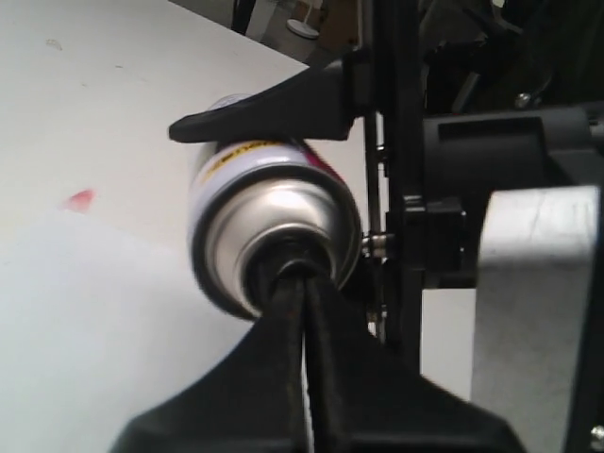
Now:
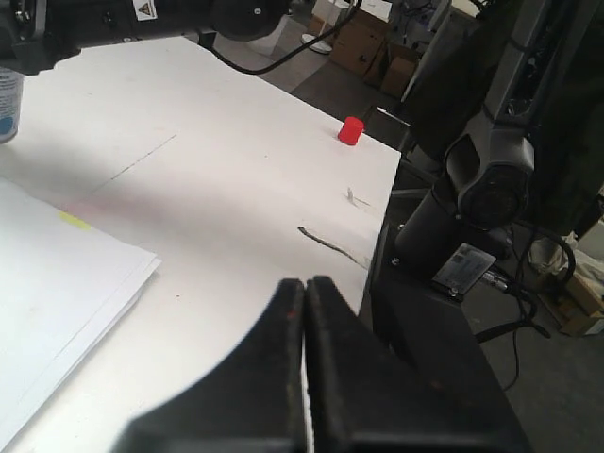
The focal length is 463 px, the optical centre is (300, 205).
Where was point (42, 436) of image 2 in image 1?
out of view
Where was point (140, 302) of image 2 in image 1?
hidden
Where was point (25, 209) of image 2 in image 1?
[182, 275]
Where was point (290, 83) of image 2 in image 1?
hidden
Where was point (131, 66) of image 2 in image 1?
[209, 75]
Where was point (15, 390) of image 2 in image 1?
out of view
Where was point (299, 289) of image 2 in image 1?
on the gripper
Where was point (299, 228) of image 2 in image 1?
hidden
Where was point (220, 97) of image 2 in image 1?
hidden
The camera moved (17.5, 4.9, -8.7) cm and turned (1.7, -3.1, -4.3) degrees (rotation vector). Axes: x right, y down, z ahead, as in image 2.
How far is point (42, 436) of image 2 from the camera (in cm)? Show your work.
Same point in image 1: out of view, so can't triangulate
Estimated depth ≈ 29.0 cm
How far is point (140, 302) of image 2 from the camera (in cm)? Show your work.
Same point in image 1: hidden, so can't triangulate
Estimated depth ≈ 38.8 cm
